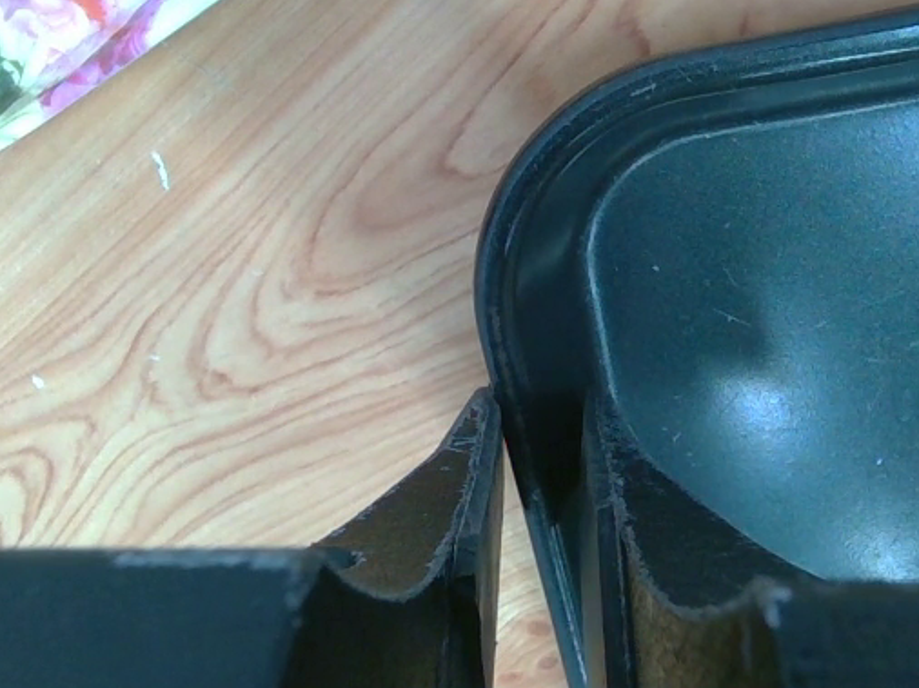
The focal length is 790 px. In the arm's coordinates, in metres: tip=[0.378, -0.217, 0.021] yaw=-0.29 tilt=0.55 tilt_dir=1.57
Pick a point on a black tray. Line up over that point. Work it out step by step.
Black tray: pixel (892, 273)
Where the gripper would land: (548, 398)
Gap right in the image ≈ 0.062 m
Gap up in the image ≈ 0.028 m
Image right, in the arm's axes = (cos(yaw), sin(yaw)) = (cos(-0.29), sin(-0.29)) = (0.958, -0.286)
Image up, in the arm's axes = (-sin(yaw), cos(yaw)) = (0.286, 0.958)
Move = gap right · image right + gap up · image up = 0.062 · (0.958, -0.286) + 0.028 · (0.286, 0.958) = (0.067, 0.009) m
Goal = tip + move = (0.378, -0.217) + (0.067, 0.009) = (0.445, -0.208) m
Distance to move = √(0.067² + 0.009²) = 0.068 m
Lined up before moving (within 0.02 m)? 0.068 ≥ 0.02, so no
